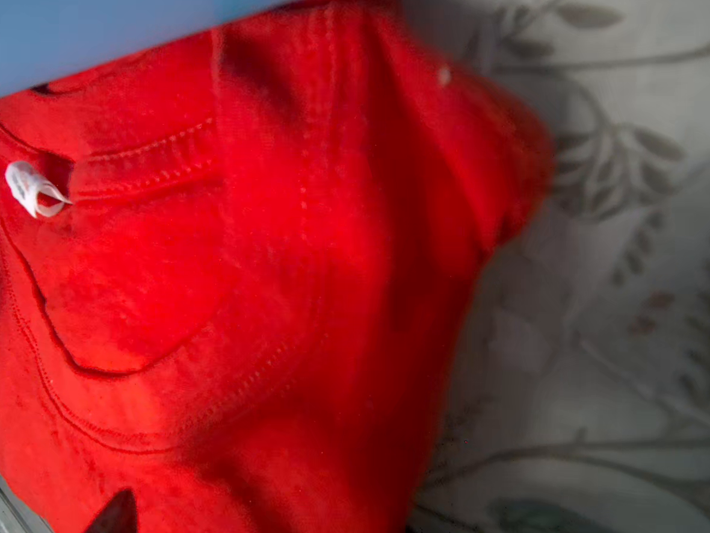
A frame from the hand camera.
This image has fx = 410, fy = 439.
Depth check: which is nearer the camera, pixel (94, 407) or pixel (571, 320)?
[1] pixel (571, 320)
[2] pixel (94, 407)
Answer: 1
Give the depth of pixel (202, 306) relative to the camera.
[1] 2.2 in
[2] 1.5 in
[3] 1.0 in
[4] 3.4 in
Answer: 4
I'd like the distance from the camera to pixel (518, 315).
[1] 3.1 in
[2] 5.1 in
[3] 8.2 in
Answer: 1
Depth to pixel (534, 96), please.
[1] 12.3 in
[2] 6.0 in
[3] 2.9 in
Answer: 3
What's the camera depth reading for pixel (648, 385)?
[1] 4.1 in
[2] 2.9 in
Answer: 2
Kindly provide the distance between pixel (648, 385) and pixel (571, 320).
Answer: 0.5 in.
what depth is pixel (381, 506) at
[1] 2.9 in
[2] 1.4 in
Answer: 1
